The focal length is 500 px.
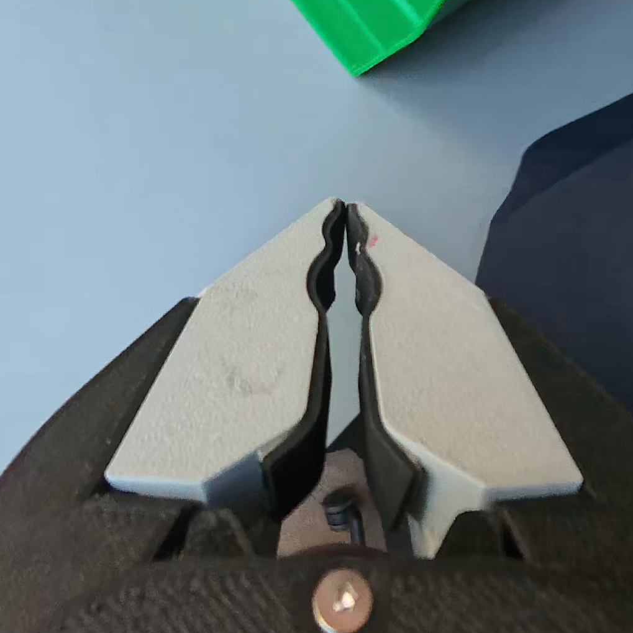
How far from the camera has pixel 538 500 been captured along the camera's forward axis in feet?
0.213

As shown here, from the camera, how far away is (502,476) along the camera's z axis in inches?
2.65

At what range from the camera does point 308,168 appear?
0.204m

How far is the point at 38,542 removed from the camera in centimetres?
6.5

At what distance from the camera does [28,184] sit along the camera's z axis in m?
0.195

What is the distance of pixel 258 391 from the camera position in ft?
0.262

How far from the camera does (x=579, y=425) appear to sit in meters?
0.072

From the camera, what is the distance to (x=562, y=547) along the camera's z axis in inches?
2.37
